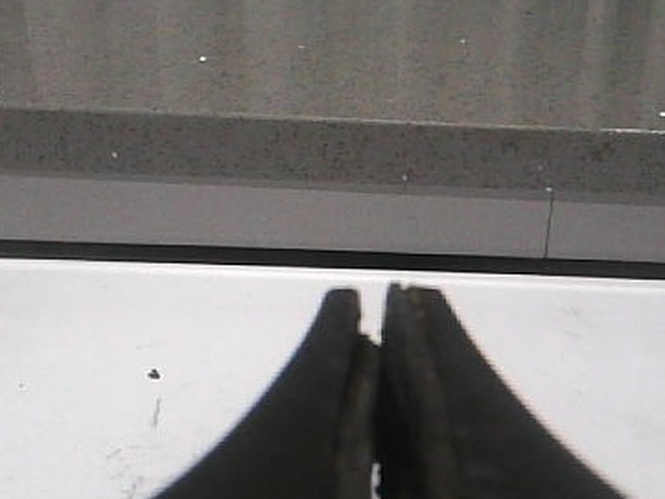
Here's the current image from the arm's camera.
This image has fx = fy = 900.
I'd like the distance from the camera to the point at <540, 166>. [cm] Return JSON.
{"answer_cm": 51.3}

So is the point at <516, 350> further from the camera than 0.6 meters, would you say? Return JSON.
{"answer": false}

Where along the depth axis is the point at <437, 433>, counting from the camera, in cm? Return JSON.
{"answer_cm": 8.6}

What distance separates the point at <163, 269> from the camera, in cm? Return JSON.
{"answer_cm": 54.7}

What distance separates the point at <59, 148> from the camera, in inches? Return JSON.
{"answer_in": 20.7}

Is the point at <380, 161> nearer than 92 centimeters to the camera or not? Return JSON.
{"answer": true}

